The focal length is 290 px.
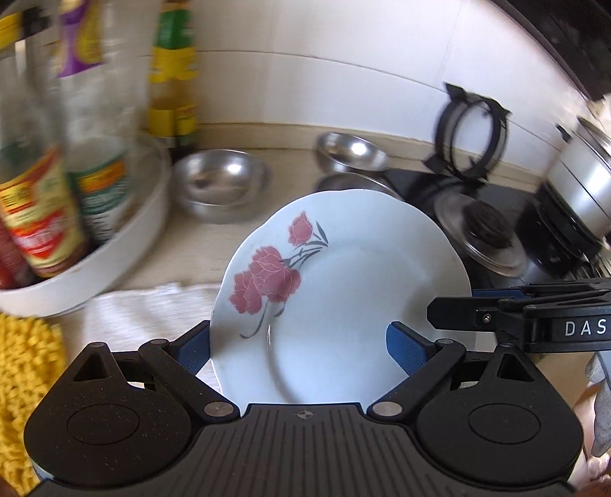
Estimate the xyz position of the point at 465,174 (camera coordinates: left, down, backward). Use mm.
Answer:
(-366, -187, -563)

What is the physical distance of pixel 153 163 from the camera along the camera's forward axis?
298 millimetres

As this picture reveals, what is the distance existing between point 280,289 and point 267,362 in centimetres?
3.9

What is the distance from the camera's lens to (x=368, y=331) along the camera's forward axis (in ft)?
0.520

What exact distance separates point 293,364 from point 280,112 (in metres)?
0.419

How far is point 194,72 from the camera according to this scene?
29.1cm

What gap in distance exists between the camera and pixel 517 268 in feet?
1.221

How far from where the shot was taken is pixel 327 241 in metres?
0.160

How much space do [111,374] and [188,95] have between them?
0.359m

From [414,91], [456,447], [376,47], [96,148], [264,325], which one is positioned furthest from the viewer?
[414,91]

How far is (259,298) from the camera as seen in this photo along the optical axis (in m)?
0.146

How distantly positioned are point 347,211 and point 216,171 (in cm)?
22.6

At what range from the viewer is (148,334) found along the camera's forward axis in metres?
0.202

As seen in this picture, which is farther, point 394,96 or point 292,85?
point 394,96

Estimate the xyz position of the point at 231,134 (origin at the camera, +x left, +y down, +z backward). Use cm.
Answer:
(12.2, -19.9, -42.8)

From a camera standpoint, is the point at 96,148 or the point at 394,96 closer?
the point at 96,148

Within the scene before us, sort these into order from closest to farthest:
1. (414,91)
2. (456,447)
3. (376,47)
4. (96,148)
(456,447)
(96,148)
(376,47)
(414,91)

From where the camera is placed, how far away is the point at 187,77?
28.5cm

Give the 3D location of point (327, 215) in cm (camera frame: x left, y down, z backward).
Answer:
(-1.2, -2.3, -16.0)

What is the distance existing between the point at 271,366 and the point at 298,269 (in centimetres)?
5.3

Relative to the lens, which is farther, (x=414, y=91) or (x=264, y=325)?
(x=414, y=91)

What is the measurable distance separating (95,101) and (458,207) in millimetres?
525

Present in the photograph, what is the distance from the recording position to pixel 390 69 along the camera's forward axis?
41.4cm
